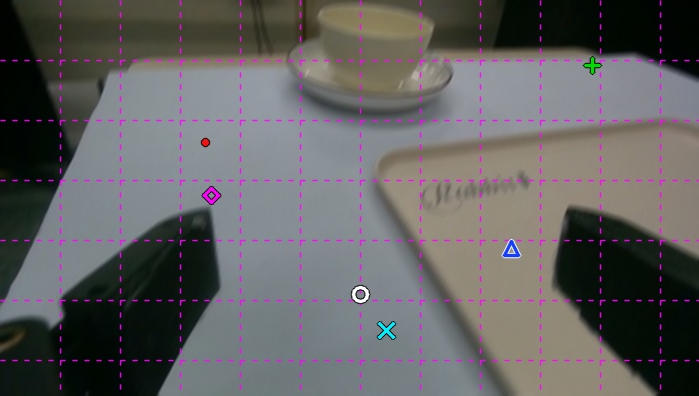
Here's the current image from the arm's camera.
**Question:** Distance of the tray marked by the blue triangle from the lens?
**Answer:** 0.237 m

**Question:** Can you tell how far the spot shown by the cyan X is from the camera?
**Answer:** 0.188 m

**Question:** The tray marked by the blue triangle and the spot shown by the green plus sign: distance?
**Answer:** 0.479 m

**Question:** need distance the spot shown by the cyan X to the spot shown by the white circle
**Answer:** 0.025 m

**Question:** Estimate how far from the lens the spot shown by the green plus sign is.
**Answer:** 0.552 m

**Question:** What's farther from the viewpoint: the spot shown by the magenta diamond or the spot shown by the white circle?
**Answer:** The spot shown by the magenta diamond

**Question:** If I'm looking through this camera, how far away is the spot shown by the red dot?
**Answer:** 0.307 m

